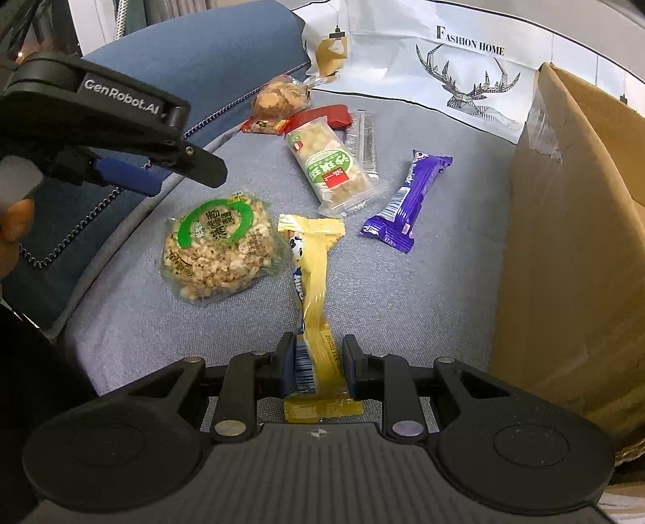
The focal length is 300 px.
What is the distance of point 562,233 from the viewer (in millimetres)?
104

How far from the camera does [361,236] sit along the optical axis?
8.83 inches

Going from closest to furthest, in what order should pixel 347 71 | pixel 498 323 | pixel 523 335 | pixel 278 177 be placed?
pixel 523 335
pixel 498 323
pixel 278 177
pixel 347 71

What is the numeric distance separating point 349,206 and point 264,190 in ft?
0.28

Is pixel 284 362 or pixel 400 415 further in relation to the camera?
pixel 284 362

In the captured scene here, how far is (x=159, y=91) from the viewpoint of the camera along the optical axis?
0.294 ft

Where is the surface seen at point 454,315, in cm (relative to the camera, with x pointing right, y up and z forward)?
(8.7, -3.0, 18.1)

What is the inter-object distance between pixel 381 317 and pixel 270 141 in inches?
9.64

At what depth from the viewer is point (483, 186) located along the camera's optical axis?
25.6cm

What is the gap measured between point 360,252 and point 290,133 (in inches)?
5.83

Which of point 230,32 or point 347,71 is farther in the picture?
point 347,71

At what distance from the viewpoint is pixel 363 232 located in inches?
8.57

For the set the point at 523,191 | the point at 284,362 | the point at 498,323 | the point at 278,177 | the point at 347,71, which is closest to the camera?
the point at 284,362

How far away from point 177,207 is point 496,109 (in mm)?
468

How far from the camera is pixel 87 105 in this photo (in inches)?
2.75

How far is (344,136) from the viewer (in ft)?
1.02

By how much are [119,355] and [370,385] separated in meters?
0.18

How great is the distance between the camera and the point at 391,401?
0.07 metres

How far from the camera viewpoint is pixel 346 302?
0.19 meters

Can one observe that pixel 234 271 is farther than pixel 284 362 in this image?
Yes

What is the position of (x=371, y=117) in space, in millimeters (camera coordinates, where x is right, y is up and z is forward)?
(61, 180, 321)

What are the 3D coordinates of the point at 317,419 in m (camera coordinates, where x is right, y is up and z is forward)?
(-0.001, -0.067, 0.124)

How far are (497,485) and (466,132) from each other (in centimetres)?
38.3
